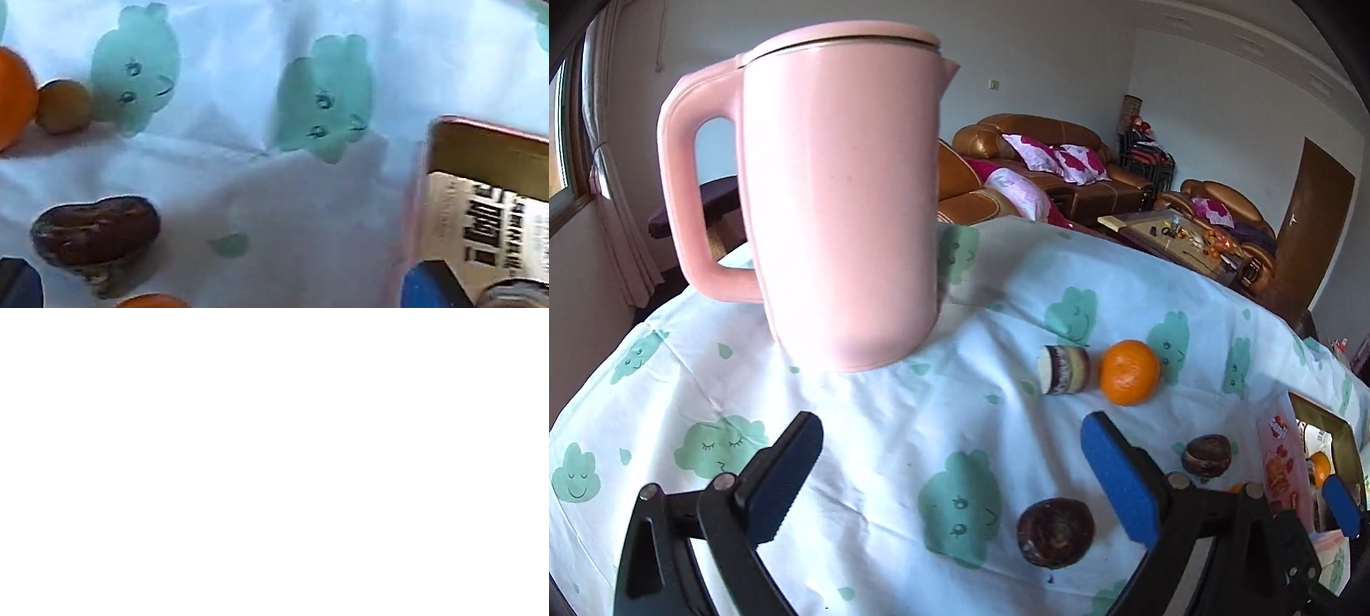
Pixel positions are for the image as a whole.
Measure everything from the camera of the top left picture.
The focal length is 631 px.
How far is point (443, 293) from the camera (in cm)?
9.6
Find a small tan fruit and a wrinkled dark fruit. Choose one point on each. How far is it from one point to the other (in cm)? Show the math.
Small tan fruit: at (63, 104), depth: about 27.4 cm
Wrinkled dark fruit: at (97, 231), depth: about 19.0 cm
Offset in the image plane: about 5.0 cm
Depth offset = 27.4 - 19.0 = 8.4 cm
Total distance = sqrt(offset in the image plane^2 + depth offset^2) = sqrt(5.0^2 + 8.4^2) = 9.8 cm
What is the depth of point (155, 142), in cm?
27.4
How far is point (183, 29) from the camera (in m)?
0.294
